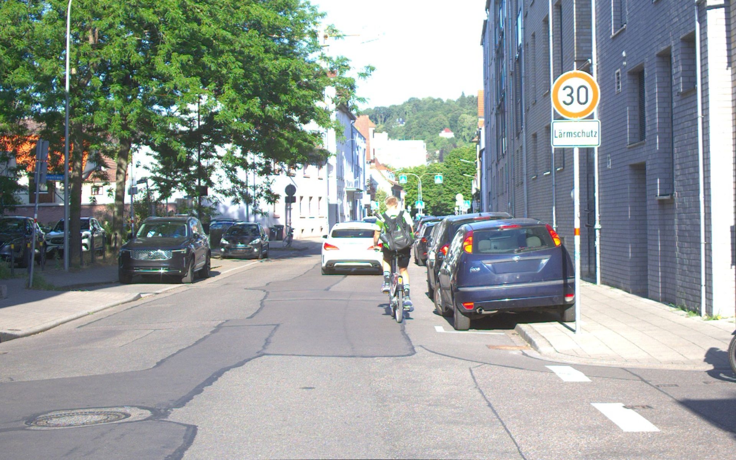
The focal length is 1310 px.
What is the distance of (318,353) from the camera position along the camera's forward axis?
561 inches

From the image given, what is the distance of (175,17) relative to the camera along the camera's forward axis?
1608 inches

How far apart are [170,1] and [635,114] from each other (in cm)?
1924

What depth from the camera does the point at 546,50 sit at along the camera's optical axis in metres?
38.7

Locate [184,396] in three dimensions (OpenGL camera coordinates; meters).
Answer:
(-1.44, -1.35, -10.41)

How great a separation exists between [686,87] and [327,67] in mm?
26730

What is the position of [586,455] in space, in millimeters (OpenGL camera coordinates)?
(1349, -1394, -8015)

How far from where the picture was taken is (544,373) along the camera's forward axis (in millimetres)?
12438

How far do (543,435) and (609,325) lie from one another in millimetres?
8971

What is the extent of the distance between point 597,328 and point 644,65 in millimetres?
7383

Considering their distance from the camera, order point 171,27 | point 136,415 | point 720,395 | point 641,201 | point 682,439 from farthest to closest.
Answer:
point 171,27 → point 641,201 → point 720,395 → point 136,415 → point 682,439

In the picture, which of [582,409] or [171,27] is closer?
[582,409]

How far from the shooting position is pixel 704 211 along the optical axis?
59.6ft

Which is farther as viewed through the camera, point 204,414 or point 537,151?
point 537,151

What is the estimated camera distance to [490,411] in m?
9.83

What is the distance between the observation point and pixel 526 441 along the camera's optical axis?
8.46 meters

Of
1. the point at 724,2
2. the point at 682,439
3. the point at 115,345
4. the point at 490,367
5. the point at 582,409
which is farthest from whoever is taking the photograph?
the point at 724,2

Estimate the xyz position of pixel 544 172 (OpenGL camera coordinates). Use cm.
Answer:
(535, 157, -3917)

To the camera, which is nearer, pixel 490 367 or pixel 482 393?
pixel 482 393

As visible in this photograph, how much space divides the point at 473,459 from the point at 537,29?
34211 mm

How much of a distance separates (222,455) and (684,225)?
1279cm

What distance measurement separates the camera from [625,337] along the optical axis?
15.7 metres

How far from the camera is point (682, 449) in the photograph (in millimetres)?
8109
